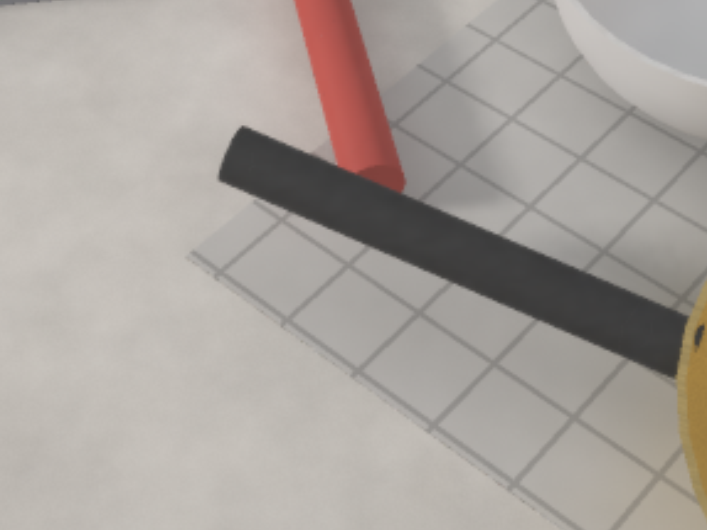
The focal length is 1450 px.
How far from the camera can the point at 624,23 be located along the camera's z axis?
63.8 cm

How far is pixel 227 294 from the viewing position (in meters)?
0.56

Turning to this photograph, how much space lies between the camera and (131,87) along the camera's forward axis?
0.63m

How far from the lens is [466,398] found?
524 mm

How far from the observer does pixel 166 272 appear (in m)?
0.56

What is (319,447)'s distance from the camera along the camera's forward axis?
0.51 m

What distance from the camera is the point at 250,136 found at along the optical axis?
502 mm
